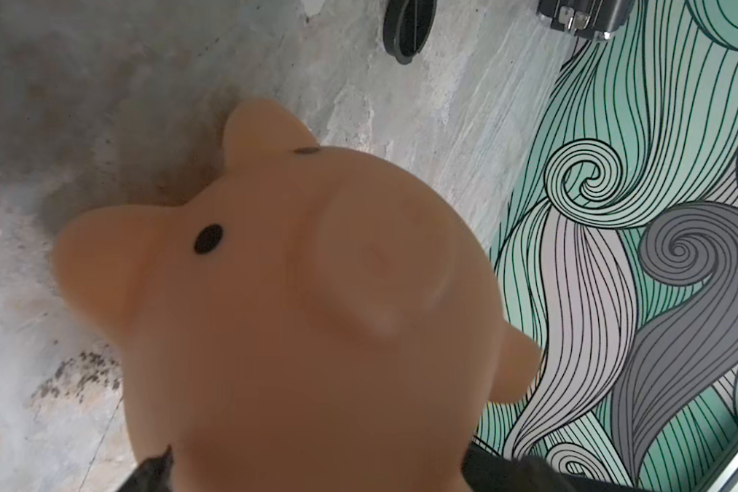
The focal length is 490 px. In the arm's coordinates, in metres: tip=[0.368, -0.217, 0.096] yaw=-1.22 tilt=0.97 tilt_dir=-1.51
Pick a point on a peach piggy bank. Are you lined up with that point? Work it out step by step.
Peach piggy bank: pixel (296, 304)
Going straight down, the gripper lands at: (82, 266)
Offset right in the image ≈ 0.014 m
Offset up in the image ≈ 0.020 m (measured in the arm's xy plane; from this camera angle, the point appears below the landing spot)
Image right, in the arm's axes = (cos(yaw), sin(yaw)) = (cos(-1.22), sin(-1.22)) = (0.344, -0.939)
Image up, in the arm's axes = (-sin(yaw), cos(yaw)) = (0.939, 0.344)
Move = offset right × image right + offset up × image up = 0.014 × (0.344, -0.939) + 0.020 × (0.939, 0.344) = (0.024, -0.006) m
New position = tip + move = (0.368, -0.217) + (0.024, -0.006) = (0.392, -0.223) m
Distance to move = √(0.024² + (-0.006)²) = 0.025 m
Lined up (within 0.02 m)? 0.025 ≥ 0.02, so no
